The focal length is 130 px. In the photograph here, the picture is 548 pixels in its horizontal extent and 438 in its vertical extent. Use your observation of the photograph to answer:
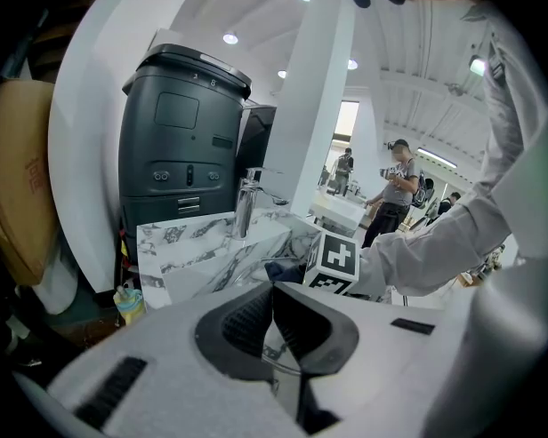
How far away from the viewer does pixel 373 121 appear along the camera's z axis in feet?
10.95

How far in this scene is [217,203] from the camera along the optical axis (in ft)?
2.19

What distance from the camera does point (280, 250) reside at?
46.6cm

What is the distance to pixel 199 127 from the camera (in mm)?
430

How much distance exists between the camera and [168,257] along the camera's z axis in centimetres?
21.0

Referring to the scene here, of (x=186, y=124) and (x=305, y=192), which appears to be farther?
(x=305, y=192)

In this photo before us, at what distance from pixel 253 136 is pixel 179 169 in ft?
1.89

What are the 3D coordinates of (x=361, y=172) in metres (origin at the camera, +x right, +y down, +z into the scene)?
(3.061, -1.602, 4.083)

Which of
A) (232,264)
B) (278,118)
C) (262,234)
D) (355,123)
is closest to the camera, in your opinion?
(232,264)

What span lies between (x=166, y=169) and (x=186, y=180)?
0.310ft

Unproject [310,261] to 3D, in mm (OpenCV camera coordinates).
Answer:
(60, 69, 208)

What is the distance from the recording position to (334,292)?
188 mm

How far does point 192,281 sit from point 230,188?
21.91 inches

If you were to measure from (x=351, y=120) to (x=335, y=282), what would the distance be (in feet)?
19.63

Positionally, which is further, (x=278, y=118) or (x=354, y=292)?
(x=278, y=118)

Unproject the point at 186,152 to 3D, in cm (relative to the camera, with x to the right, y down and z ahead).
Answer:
(-34.5, -26.4, 43.8)

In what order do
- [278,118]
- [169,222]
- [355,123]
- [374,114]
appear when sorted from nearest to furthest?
[169,222]
[278,118]
[374,114]
[355,123]

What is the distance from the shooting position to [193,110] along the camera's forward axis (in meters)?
0.38

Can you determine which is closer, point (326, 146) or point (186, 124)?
point (186, 124)

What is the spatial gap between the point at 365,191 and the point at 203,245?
5.18 m

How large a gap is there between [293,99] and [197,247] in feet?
2.30

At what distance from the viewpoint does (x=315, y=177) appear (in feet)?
2.10

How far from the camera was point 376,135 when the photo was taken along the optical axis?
114.13 inches
